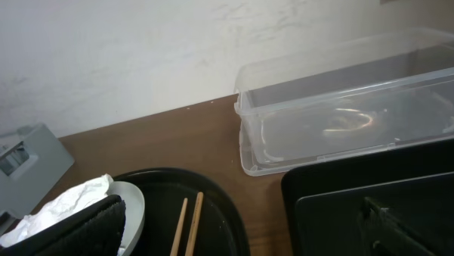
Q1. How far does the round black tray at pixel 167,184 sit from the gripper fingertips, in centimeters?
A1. Distance is 31.3 centimeters.

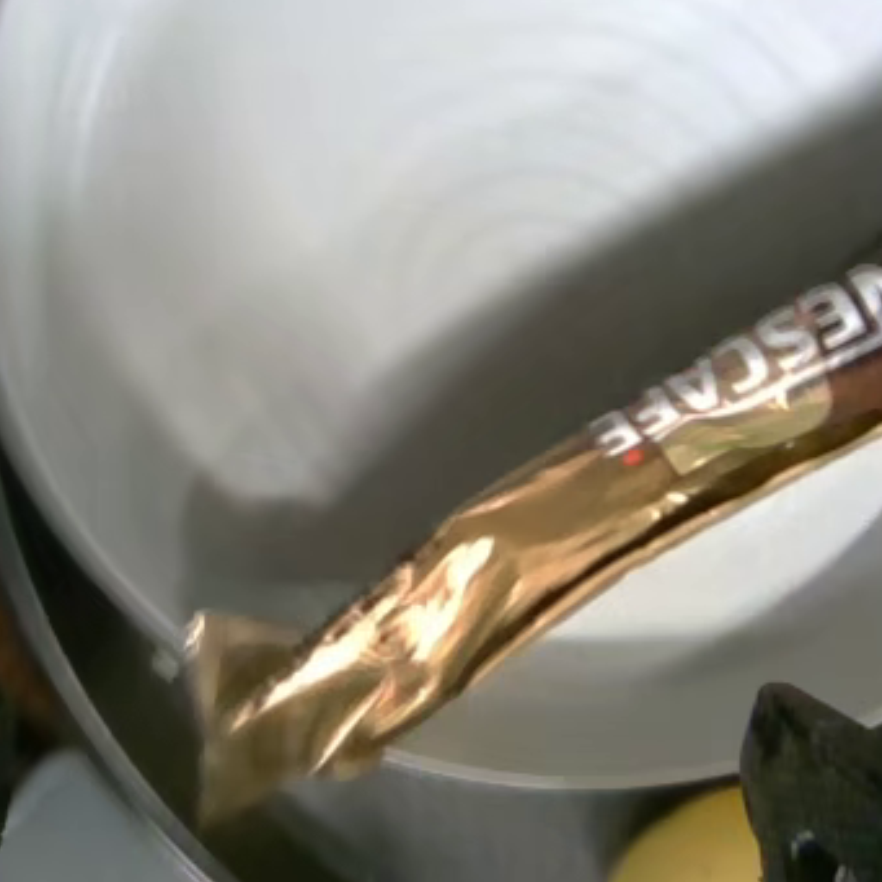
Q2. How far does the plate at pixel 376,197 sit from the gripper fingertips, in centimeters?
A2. Distance is 8.2 centimeters.

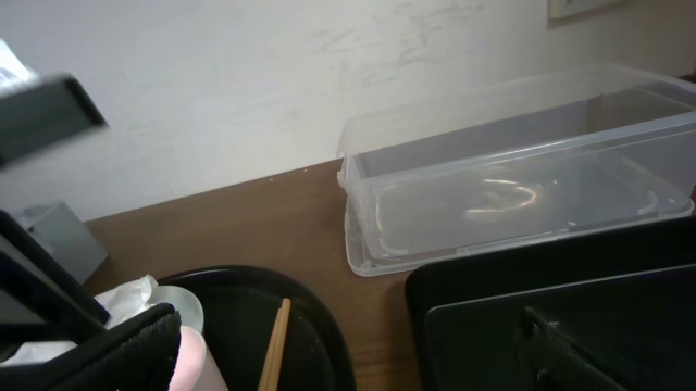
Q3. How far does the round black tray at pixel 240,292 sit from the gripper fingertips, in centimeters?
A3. Distance is 30.9 centimeters.

